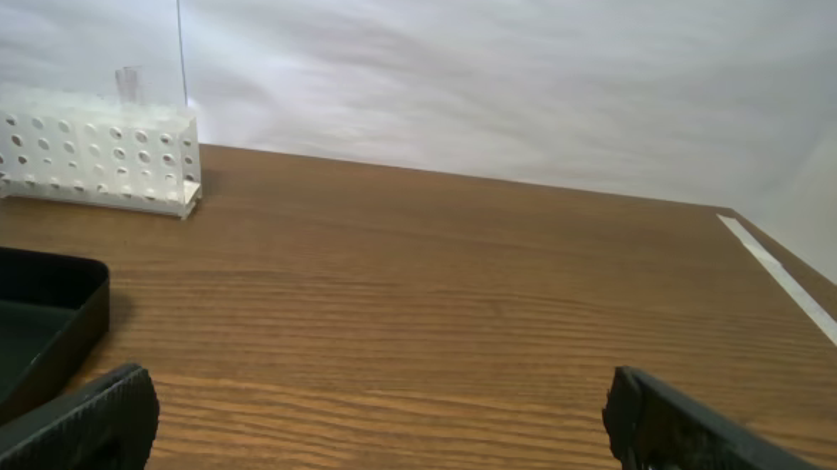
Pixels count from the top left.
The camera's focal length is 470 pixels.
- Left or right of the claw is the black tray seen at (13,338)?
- Left.
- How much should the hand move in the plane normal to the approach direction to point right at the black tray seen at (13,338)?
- Left by 24.3 cm, down by 12.0 cm.
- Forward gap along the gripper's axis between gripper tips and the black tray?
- 16.2 cm.
